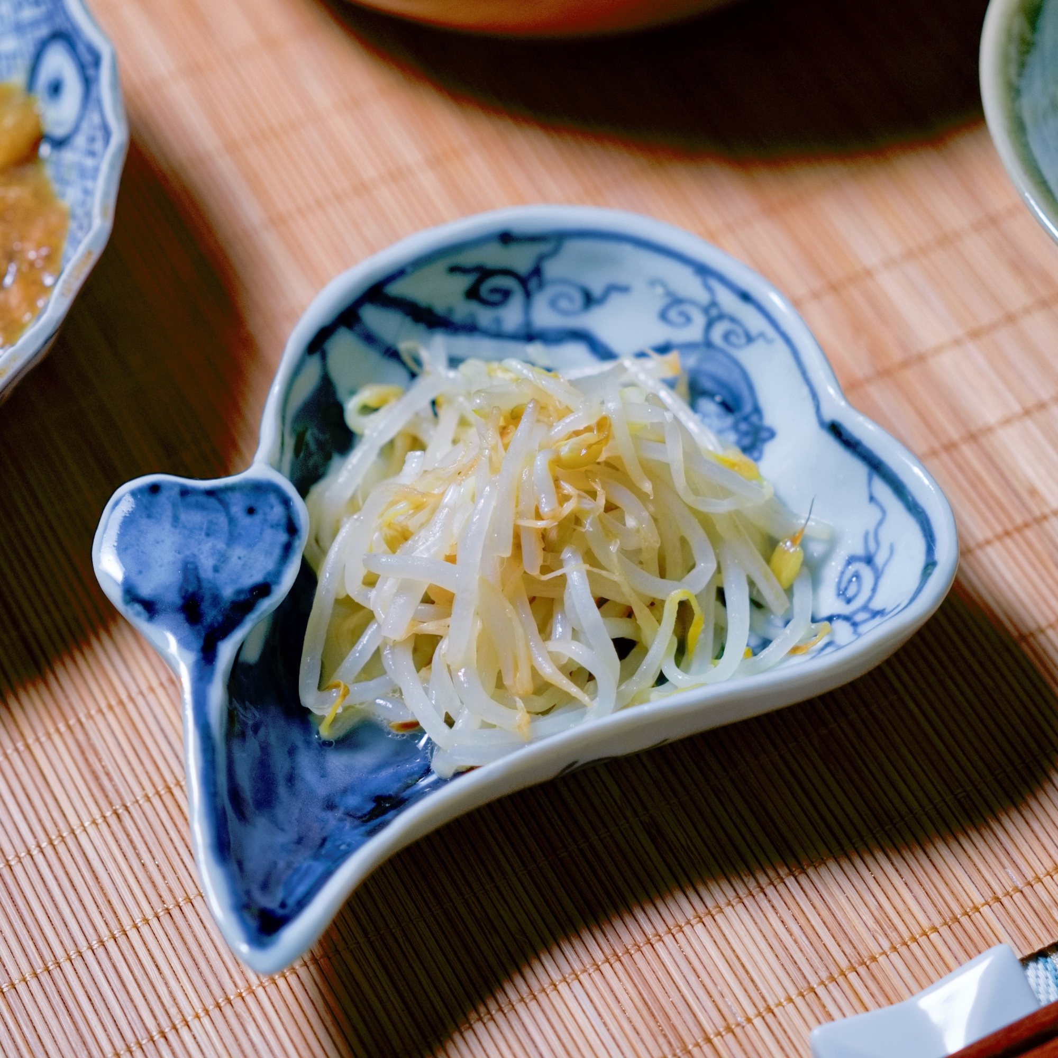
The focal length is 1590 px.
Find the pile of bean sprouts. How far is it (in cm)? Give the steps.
Pixel: (540, 556)
Edge pixels: (316, 586), (824, 527)
Size in pixels = √((824 − 316)² + (586 − 527)²) = 511 px
Real size ≈ 8.9 cm
Distance from the camera = focal length × real size / size in pixels = 1590 × 8.9 / 511 = 27.7 cm
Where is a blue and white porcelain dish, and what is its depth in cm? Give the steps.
Pixel: (264, 587)
Edge pixels: (188, 727), (810, 333)
Size in pixels = √((810 − 188)² + (727 − 333)²) = 736 px
Real size ≈ 12.6 cm
Distance from the camera = focal length × real size / size in pixels = 1590 × 12.6 / 736 = 27.2 cm
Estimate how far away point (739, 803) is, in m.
0.28
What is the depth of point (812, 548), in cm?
28.7
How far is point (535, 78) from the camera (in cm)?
36.6
